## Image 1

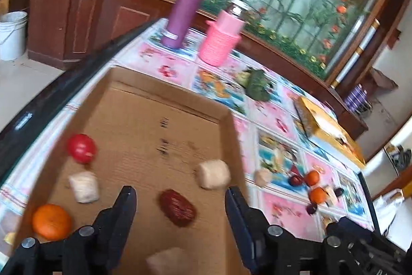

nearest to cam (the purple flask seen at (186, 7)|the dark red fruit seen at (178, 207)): the dark red fruit
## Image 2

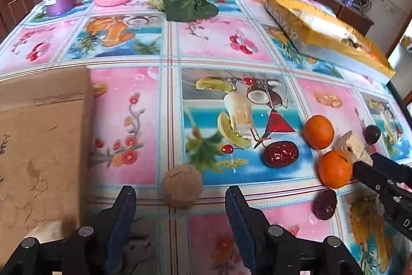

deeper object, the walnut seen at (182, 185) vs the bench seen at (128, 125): the bench
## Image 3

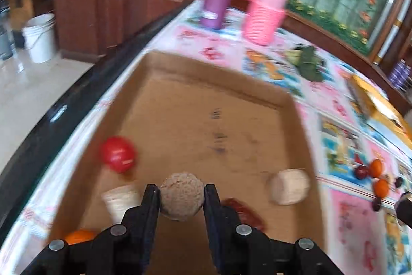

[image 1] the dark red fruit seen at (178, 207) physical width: 0.027 metres
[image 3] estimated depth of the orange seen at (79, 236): 0.118 metres
